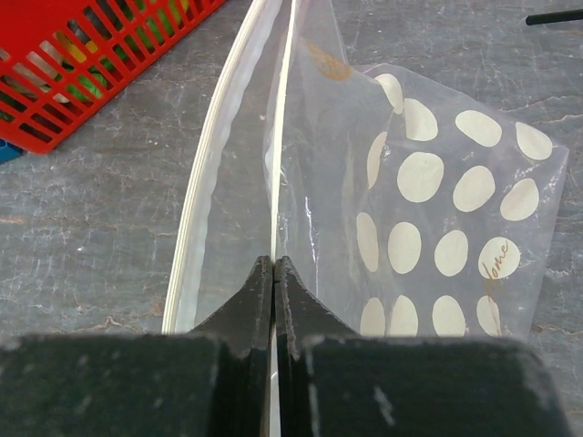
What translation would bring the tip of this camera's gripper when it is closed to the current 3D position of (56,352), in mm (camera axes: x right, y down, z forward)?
(-13, -6, -117)

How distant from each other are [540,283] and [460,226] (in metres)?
0.075

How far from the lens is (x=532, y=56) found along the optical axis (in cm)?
38.6

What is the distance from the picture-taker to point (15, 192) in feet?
1.364

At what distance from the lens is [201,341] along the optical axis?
0.112 feet

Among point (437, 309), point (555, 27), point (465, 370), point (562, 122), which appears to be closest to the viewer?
point (465, 370)

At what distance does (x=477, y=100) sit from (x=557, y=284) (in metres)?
0.179

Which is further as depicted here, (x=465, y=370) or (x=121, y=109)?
(x=121, y=109)

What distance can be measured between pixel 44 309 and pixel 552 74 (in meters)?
0.534

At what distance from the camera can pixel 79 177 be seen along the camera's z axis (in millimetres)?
411

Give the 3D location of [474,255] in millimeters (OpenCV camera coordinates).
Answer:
(150, 30, 327)

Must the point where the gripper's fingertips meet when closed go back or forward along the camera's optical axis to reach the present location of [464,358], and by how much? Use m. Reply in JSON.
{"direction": "back", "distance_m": 0.116}

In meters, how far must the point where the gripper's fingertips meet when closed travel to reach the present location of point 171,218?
0.258

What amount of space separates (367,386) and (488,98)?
41.1 centimetres

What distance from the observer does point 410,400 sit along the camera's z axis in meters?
0.031

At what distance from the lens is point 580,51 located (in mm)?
382

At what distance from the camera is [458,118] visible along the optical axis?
14.45 inches

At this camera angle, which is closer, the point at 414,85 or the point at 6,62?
the point at 6,62

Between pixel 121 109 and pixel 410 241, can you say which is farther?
pixel 121 109

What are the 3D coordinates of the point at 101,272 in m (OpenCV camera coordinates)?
(-0.183, 0.052, 0.372)

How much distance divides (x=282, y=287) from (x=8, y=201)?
432mm

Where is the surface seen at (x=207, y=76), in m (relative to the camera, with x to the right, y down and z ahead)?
(-0.093, -0.156, 0.431)

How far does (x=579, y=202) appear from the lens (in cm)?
33.6

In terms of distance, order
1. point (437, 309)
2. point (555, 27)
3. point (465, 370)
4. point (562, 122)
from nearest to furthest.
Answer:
point (465, 370)
point (437, 309)
point (562, 122)
point (555, 27)

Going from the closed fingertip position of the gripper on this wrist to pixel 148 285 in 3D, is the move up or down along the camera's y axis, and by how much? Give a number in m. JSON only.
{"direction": "down", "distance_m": 0.045}

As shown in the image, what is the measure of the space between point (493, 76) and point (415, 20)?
10.2cm

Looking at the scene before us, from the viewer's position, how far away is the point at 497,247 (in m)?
0.329
